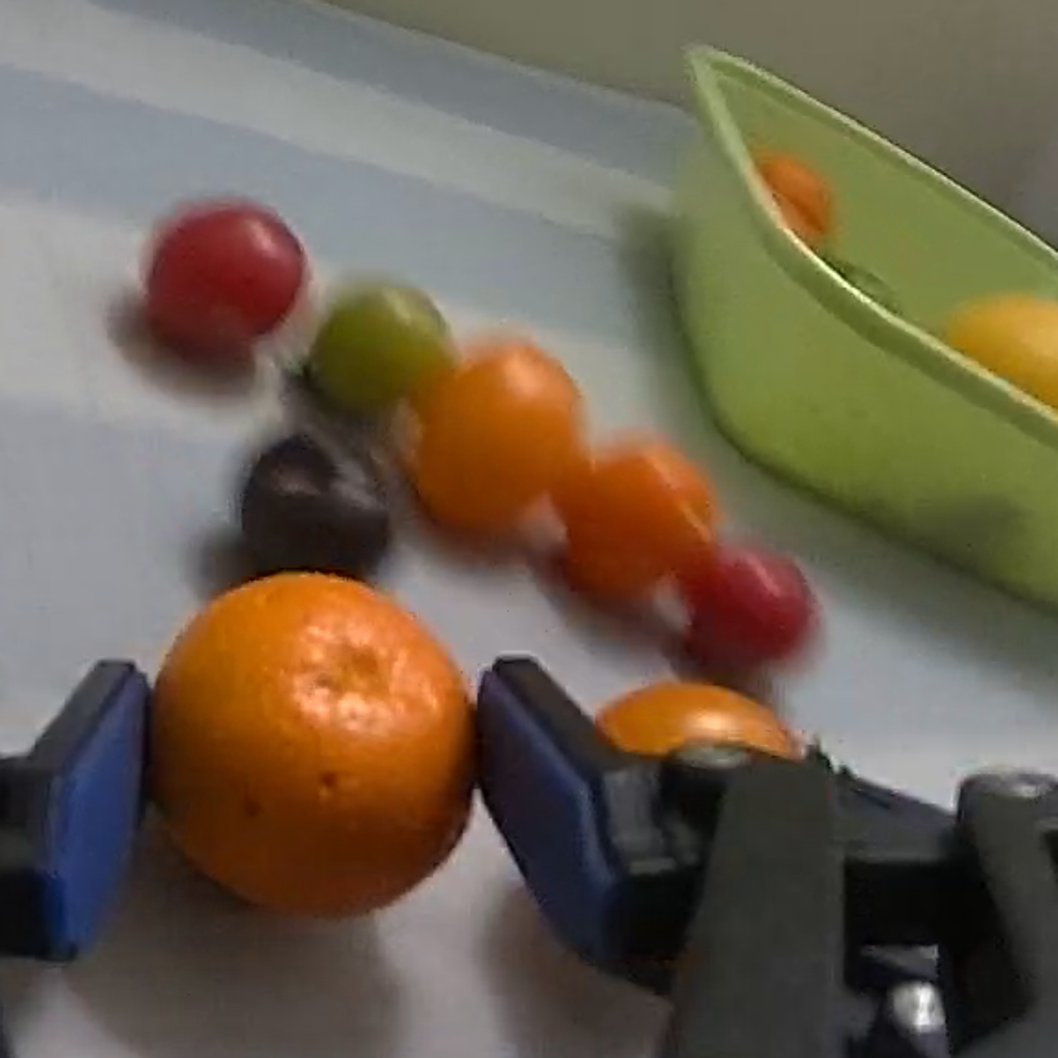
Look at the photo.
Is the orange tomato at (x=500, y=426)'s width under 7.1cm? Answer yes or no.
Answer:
yes
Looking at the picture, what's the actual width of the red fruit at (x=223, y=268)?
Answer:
Just about 2.9cm.
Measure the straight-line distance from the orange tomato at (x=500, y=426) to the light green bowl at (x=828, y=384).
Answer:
I'd say 10.4cm.
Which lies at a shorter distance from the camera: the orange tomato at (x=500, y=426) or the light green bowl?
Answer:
Should be the orange tomato.
